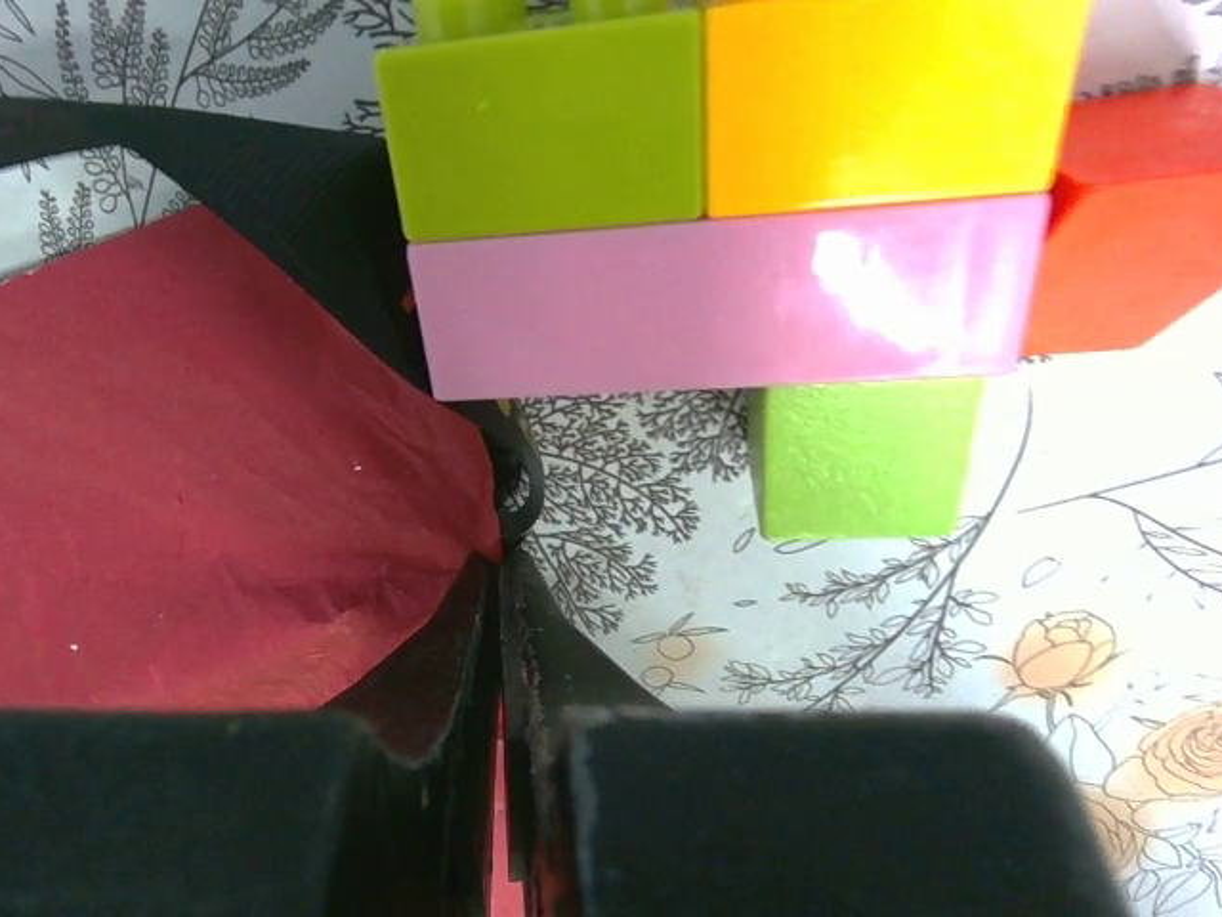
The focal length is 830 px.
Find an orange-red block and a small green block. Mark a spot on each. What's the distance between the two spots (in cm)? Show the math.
Orange-red block: pixel (1180, 182), depth ≈ 7.5 cm
Small green block: pixel (860, 444), depth ≈ 10.1 cm
Gap across the image ≈ 3.0 cm
Depth gap = 10.1 - 7.5 = 2.6 cm
Total distance = √(gap across the image² + depth gap²) = √(3.0² + 2.6²) = 4.0 cm
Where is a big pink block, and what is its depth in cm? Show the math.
Pixel: (871, 291)
Opposite edges: (422, 328), (1031, 282)
Size in the image = √((1031 - 422)² + (328 - 282)²) = 611 px
True size ≈ 6.3 cm
Distance = focal length × true size / size in the image = 830 × 6.3 / 611 = 8.6 cm
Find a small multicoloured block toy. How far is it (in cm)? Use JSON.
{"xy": [726, 199], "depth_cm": 8.2}
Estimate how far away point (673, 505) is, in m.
0.141
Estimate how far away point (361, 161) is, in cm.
11.0
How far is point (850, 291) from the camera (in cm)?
8.5
